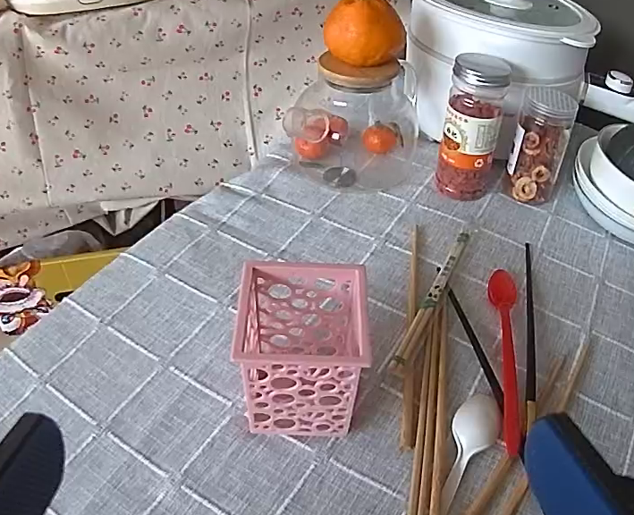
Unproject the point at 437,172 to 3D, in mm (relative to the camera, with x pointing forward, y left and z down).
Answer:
(571, -128, -91)

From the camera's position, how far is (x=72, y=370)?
0.39 m

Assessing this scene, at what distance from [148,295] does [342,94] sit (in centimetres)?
26.4

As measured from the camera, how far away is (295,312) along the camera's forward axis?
0.36 metres

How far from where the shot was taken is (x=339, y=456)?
0.36 m

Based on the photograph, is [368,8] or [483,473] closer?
[483,473]

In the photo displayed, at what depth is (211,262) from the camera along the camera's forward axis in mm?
485

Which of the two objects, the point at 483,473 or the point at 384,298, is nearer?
the point at 483,473

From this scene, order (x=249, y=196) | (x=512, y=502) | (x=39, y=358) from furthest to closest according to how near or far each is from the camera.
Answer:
(x=249, y=196), (x=39, y=358), (x=512, y=502)

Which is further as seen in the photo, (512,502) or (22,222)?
(22,222)

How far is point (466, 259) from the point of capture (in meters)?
0.50

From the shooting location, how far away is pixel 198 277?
47.1 cm

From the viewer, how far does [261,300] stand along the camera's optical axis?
348mm

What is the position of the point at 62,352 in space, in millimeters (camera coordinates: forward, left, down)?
(403, 204, 76)

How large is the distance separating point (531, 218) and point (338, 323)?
0.989 ft

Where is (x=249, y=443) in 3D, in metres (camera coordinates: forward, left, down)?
(0.359, 0.046, 0.127)

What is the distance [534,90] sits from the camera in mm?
521

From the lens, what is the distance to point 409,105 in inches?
22.59

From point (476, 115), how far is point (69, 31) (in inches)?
18.80

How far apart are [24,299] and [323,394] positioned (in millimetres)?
535

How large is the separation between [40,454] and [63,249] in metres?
0.64

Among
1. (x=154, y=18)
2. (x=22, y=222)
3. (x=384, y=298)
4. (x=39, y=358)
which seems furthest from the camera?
(x=22, y=222)

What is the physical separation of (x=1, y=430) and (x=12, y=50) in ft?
1.49
